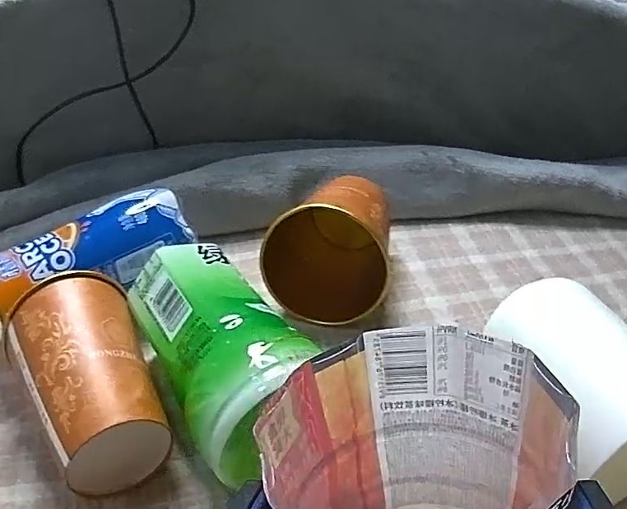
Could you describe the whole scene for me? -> Several containers lie on a checked cloth, including two orange-brown paper cups, a green bottle-like container, a blue and orange package and a white cylindrical object. A clear plastic container with a printed label is in front, near the gripper at the bottom edge. Behind everything is a soft grey fabric surface with a thin black cord across it.
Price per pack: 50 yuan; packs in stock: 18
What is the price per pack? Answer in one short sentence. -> The price per pack is 50 yuan.
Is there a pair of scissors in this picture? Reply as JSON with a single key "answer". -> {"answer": "no"}
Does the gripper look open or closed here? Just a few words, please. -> Open, around a clear container
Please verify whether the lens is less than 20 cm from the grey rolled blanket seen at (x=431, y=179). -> Nope
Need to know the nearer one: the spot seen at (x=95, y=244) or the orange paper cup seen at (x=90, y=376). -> The orange paper cup
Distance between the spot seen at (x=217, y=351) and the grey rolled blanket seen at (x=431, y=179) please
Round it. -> About 24 cm
